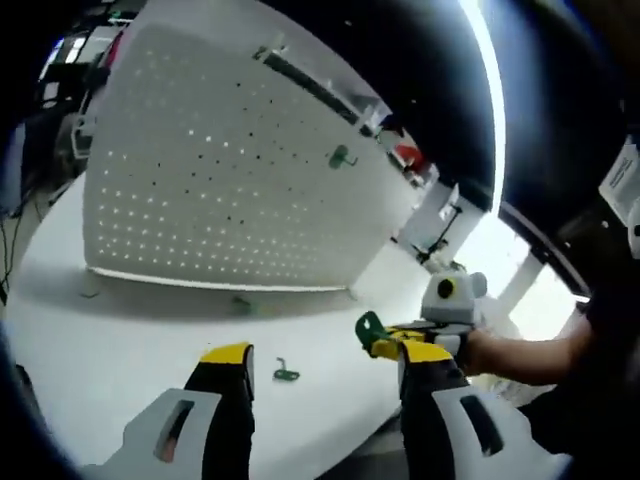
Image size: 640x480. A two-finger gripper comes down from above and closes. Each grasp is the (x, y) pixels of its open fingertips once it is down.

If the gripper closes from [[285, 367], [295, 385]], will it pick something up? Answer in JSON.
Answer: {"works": true}

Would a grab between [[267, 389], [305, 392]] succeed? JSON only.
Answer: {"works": false, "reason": "misses"}

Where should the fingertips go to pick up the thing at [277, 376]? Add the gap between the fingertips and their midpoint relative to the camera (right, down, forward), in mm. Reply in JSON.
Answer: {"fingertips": [[267, 373], [303, 378]], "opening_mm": 65, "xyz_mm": [-61, 212, 294]}

